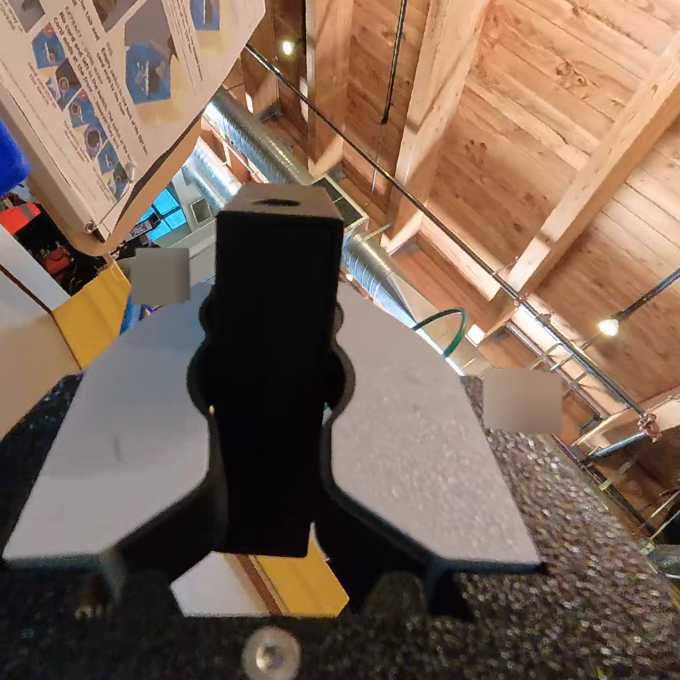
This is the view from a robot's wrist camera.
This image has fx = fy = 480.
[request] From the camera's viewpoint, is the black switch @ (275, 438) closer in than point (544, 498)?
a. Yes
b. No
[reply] b
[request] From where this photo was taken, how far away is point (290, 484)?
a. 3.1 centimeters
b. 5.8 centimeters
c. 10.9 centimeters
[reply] c
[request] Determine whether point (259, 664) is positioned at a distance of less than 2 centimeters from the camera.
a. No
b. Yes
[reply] a
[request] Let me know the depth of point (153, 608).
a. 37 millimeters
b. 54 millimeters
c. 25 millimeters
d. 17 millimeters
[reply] b
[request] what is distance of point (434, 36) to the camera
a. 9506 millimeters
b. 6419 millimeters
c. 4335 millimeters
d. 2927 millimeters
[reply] d
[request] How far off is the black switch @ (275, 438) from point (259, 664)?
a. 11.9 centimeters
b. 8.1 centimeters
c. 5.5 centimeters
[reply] c
